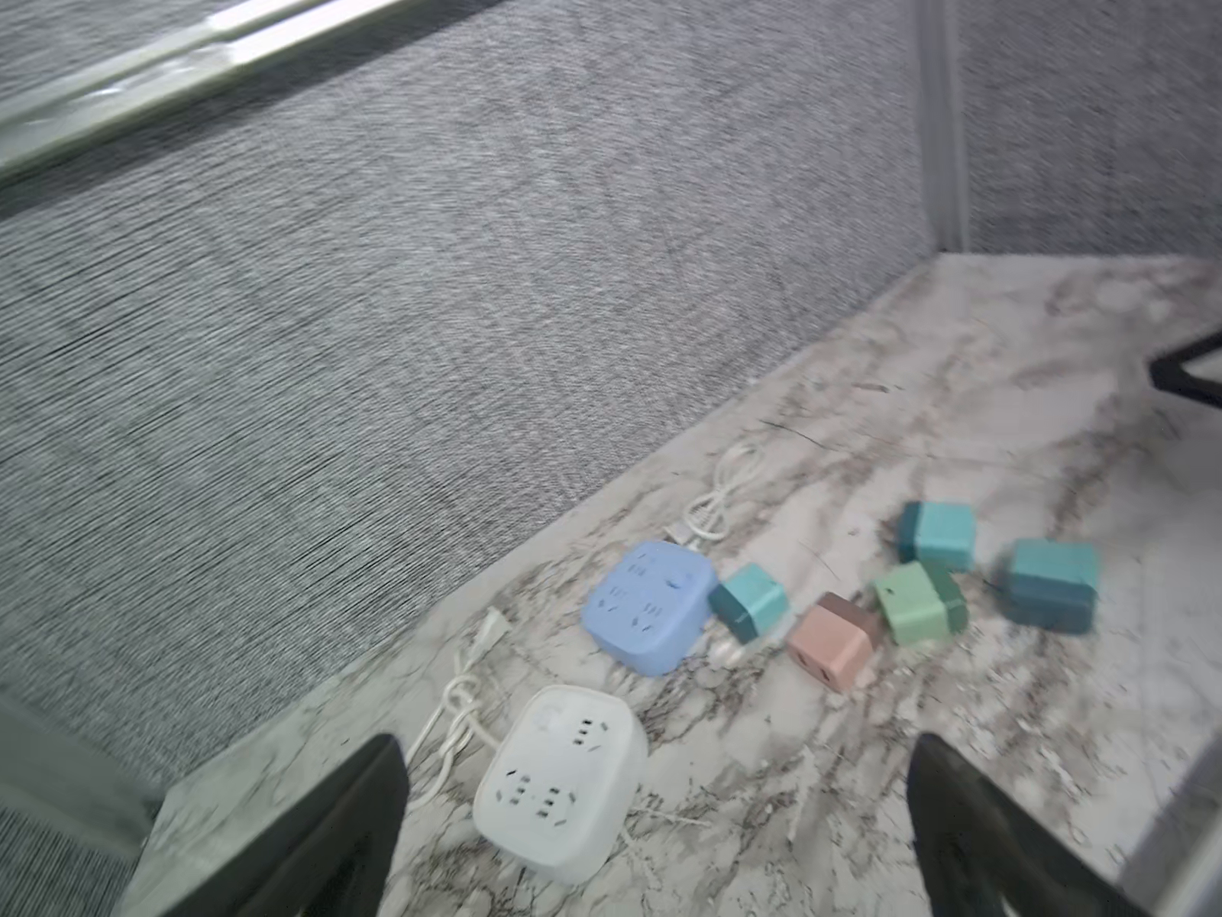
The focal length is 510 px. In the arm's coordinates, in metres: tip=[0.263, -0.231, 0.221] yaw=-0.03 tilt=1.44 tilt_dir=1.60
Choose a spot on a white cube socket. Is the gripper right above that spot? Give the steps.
White cube socket: pixel (560, 781)
Going straight down, the gripper lands: below the picture
Gap right in the picture ≈ -0.145 m
Gap up in the picture ≈ 0.112 m
Picture right, in the arm's axes = (cos(yaw), sin(yaw)) = (cos(-0.03), sin(-0.03)) = (1.000, -0.030)
Picture up, in the arm's axes = (-sin(yaw), cos(yaw)) = (0.030, 1.000)
Move = gap right × picture right + gap up × picture up = -0.145 × (1.000, -0.030) + 0.112 × (0.030, 1.000) = (-0.142, 0.116) m
Goal = tip + move = (0.263, -0.231) + (-0.142, 0.116) = (0.121, -0.115) m
Length of the move = √((-0.142)² + 0.116²) = 0.183 m
Lined up (within 0.02 m)? 0.183 ≥ 0.02, so no
